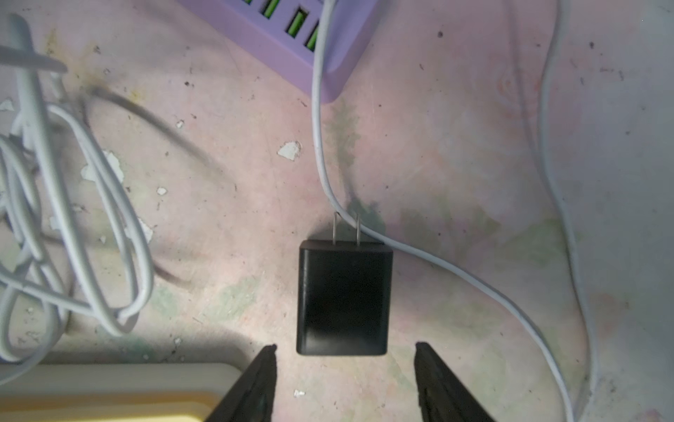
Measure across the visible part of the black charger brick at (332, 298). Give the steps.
Actual size ≈ 4.5 cm
Endpoints: (298, 297), (389, 300)
Size in pixels = √((389 − 298)² + (300 − 297)²) = 91 px
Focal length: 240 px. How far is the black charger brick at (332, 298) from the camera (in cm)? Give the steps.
Depth = focal length × actual size ÷ size in pixels = 240 × 4.5 ÷ 91 = 11.9 cm
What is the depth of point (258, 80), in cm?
13.2
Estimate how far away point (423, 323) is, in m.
0.149
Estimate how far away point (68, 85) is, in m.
0.126
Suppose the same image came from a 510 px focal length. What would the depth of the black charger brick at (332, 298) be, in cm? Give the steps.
Depth = focal length × actual size ÷ size in pixels = 510 × 4.5 ÷ 91 = 25.2 cm
